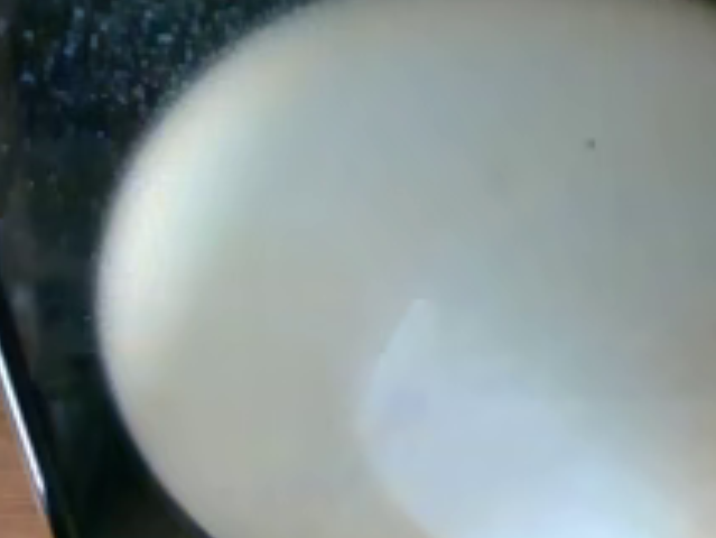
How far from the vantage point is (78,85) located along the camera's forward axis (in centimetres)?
6.8

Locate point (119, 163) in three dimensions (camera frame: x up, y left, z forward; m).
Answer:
(0.006, 0.014, 0.070)

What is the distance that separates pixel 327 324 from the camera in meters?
0.073

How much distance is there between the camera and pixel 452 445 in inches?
2.99

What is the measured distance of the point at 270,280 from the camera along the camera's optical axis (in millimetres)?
72

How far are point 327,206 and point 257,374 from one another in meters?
0.013

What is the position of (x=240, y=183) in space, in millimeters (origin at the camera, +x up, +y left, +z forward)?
(5, 7, 69)

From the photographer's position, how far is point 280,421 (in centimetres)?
7.7

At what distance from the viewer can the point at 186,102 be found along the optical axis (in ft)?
0.223

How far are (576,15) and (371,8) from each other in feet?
0.039

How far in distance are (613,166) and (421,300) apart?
15 mm

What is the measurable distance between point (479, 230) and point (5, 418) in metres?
0.094

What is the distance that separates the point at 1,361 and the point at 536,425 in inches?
1.45

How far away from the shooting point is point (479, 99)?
0.216 ft

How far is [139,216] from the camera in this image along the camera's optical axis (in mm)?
71

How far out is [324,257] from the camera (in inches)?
2.79

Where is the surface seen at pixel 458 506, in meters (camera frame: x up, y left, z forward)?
(-0.017, -0.007, 0.078)
